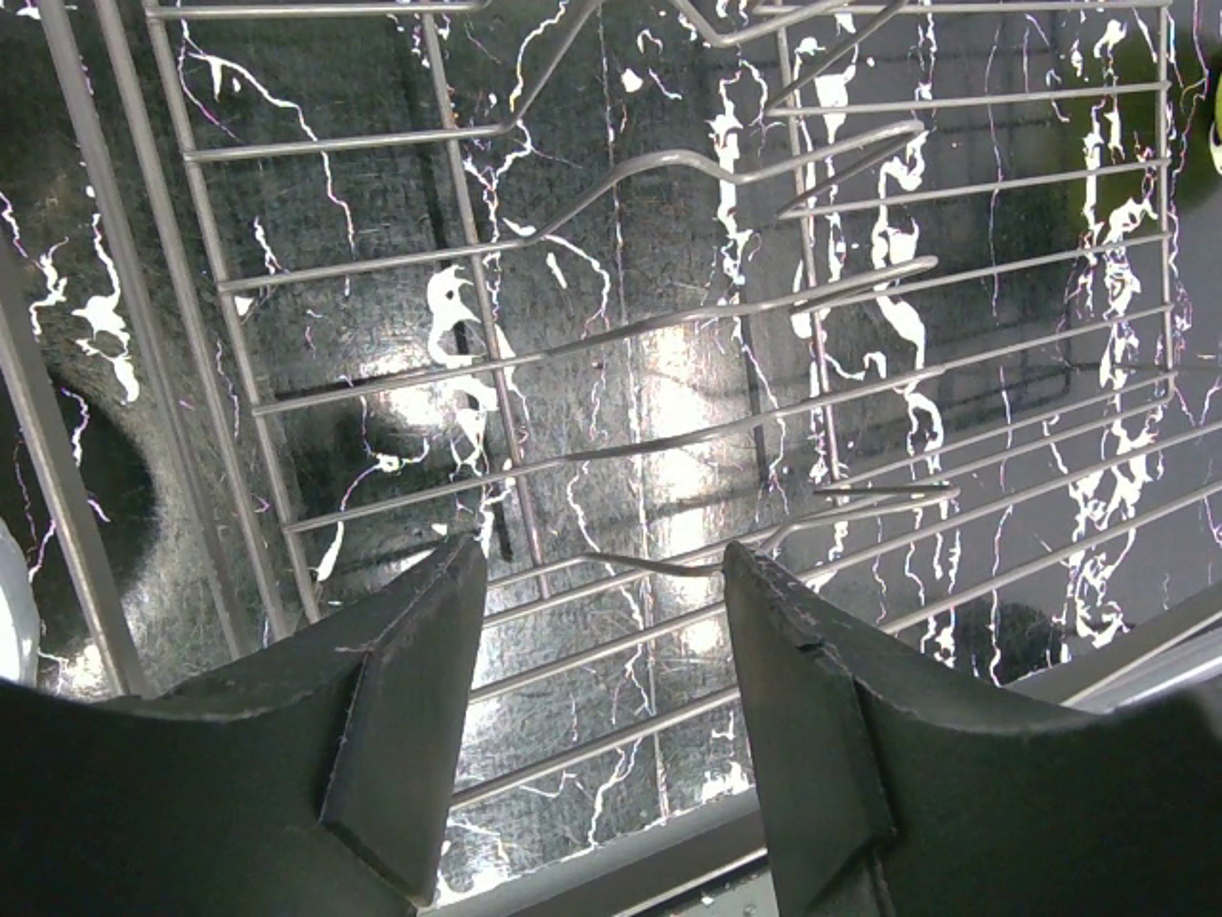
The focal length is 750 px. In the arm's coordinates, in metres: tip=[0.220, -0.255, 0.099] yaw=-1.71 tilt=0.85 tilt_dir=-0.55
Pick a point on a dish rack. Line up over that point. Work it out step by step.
Dish rack: pixel (923, 491)
Where the gripper would land: (484, 499)
Error right in the picture ≈ 0.183 m
Error up in the picture ≈ -0.006 m
Picture right, in the arm's axes = (cos(yaw), sin(yaw)) = (cos(-1.71), sin(-1.71)) = (-0.139, -0.990)
Picture up, in the arm's axes = (-sin(yaw), cos(yaw)) = (0.990, -0.139)
Move = error right · picture right + error up · picture up = 0.183 · (-0.139, -0.990) + (-0.006) · (0.990, -0.139) = (-0.031, -0.180) m
Target = tip + move = (0.220, -0.255) + (-0.031, -0.180) = (0.189, -0.435) m
Length of the move = √((-0.031)² + (-0.180)²) = 0.183 m
Lined up before moving (within 0.02 m)? 0.183 ≥ 0.02, so no
